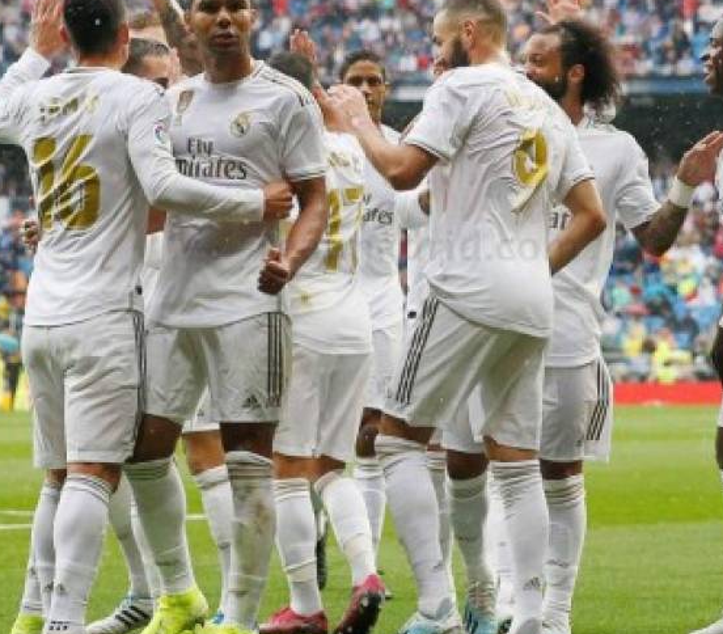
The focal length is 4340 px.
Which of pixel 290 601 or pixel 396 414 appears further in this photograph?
pixel 290 601

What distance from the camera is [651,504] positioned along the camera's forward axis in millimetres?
32200

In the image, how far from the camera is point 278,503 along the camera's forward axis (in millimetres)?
17200

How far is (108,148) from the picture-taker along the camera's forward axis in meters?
14.9

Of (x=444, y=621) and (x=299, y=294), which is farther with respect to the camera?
(x=299, y=294)

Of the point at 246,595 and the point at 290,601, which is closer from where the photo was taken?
the point at 246,595

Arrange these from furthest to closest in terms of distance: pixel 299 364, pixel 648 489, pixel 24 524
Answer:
pixel 648 489 > pixel 24 524 > pixel 299 364

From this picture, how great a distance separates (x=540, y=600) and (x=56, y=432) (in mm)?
1867

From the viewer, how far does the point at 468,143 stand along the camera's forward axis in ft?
49.2

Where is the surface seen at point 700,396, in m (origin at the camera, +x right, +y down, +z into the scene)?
(5.62, 1.32, 72.06)

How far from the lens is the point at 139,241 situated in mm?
15134

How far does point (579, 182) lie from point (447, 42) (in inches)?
27.4

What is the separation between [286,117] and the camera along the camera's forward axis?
589 inches

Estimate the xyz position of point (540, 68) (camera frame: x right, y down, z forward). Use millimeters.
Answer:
(690, -958, 16739)

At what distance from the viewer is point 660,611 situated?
1883 cm

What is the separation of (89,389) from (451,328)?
1.26m

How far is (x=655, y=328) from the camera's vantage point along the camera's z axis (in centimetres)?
7850

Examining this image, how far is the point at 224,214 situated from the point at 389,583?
7.29 m

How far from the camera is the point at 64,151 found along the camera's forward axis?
1494 centimetres

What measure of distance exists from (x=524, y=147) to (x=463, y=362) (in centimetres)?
79

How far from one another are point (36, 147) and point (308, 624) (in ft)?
9.24

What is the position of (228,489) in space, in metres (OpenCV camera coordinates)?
(-0.54, 0.69, 17.53)

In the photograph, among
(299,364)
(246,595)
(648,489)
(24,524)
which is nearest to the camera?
(246,595)
